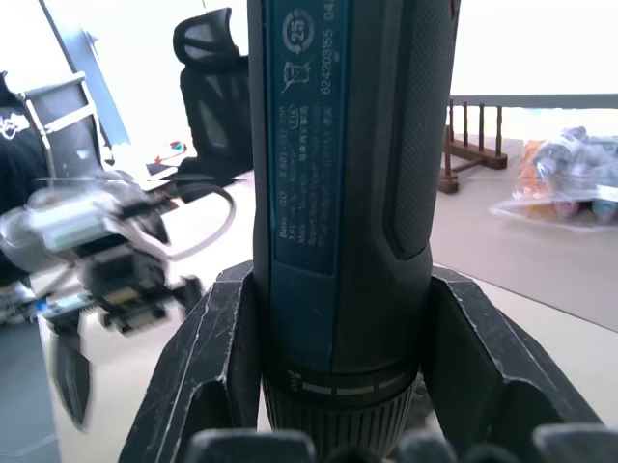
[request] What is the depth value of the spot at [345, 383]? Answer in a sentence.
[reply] That's 73 mm.
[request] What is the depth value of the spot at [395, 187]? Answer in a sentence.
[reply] That's 62 mm.
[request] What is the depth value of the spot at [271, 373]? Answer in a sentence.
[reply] That's 80 mm.
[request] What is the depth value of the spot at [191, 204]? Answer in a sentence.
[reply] That's 710 mm.
